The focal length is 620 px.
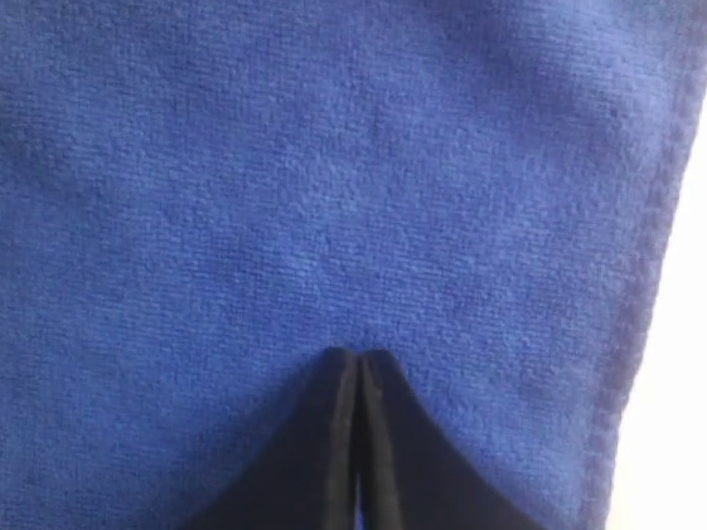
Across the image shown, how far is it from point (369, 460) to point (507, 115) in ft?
0.228

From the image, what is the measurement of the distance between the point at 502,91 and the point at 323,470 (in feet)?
0.256

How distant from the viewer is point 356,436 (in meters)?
0.100

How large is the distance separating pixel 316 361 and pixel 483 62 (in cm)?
6.6

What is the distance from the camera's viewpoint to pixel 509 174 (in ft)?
0.396

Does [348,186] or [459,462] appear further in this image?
[348,186]

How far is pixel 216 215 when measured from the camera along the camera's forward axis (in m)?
0.119

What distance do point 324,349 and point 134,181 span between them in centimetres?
4.9

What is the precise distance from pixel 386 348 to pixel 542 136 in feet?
0.169

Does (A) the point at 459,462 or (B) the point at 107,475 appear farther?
(B) the point at 107,475

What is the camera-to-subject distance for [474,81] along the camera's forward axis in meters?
0.118

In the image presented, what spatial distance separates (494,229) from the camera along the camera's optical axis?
4.81 inches

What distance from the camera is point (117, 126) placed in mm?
116

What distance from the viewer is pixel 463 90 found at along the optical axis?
11.8 cm

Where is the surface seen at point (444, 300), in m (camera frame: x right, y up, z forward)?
(0.018, -0.007, 0.124)

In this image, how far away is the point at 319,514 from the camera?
0.224ft

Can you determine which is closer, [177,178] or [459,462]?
[459,462]

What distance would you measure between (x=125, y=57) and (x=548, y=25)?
7.9 centimetres

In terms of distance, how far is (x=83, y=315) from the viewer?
0.397 feet

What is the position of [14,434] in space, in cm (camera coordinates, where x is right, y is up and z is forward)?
(-6.6, -3.3, 12.4)

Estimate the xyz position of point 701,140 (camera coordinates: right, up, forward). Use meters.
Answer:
(0.070, 0.025, 0.124)
